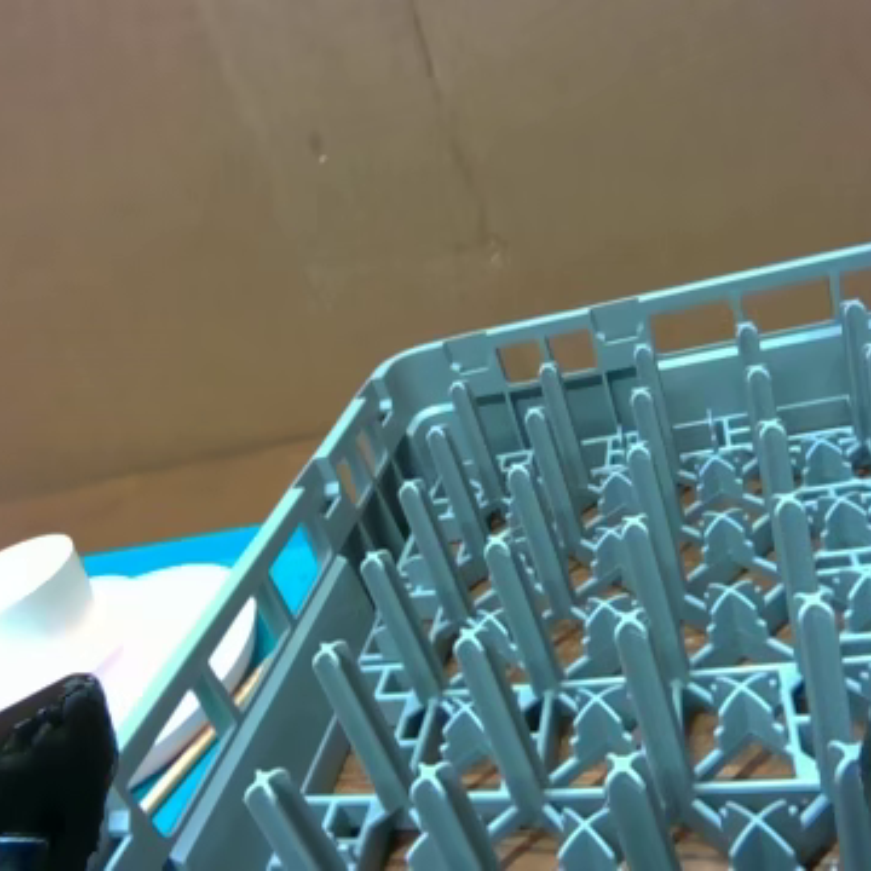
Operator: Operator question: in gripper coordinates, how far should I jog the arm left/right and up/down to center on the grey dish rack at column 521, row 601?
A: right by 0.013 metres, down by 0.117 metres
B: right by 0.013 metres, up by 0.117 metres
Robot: A: right by 0.013 metres, down by 0.117 metres
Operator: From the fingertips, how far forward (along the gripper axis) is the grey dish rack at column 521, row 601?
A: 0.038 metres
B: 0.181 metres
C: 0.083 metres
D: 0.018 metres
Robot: B: 0.181 metres
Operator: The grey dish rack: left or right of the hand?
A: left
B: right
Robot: B: right
